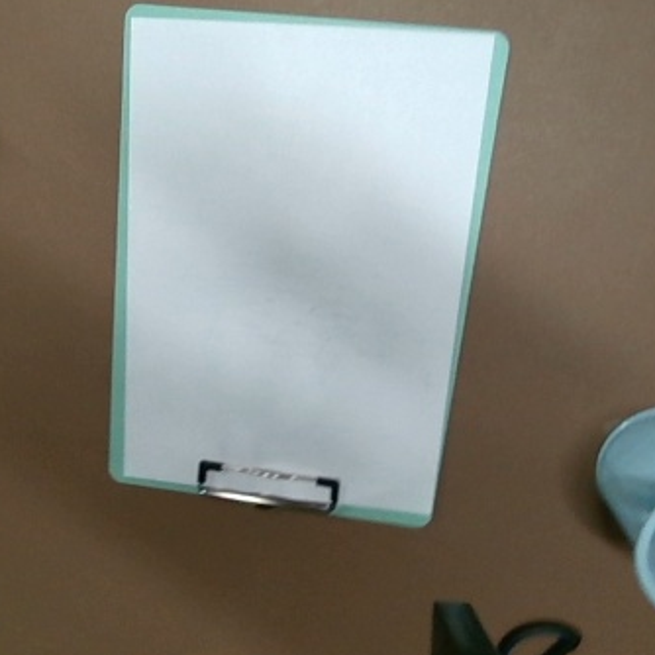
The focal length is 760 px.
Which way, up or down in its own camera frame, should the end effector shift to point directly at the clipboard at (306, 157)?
Up.
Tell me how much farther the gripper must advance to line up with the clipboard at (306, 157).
~30.8 centimetres.
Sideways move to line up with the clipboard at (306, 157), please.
Right by 3.8 centimetres.
